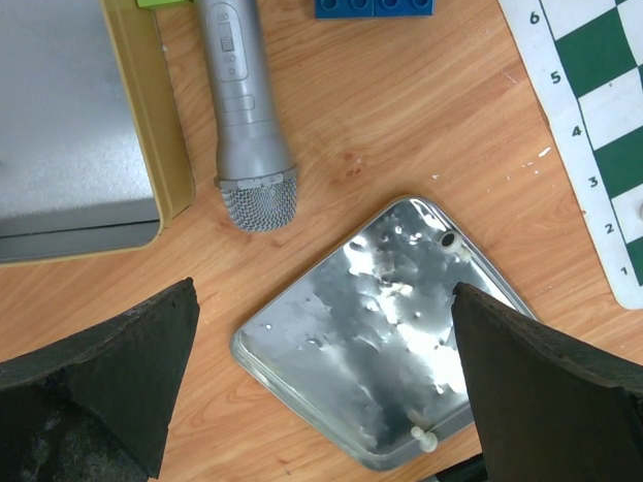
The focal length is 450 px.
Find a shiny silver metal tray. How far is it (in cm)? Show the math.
Position in the image: (347, 347)
Edges: (305, 418), (488, 261)
Size in the image = √((488 − 305)² + (418 − 261)²) = 241 px
Actual size ≈ 19.2 cm
Distance = focal length × actual size ÷ size in the image = 450 × 19.2 ÷ 241 = 35.9 cm
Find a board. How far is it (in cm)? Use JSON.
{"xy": [638, 53], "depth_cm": 25.9}
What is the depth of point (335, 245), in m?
0.310
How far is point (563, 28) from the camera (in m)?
0.254
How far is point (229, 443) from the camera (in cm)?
38.3
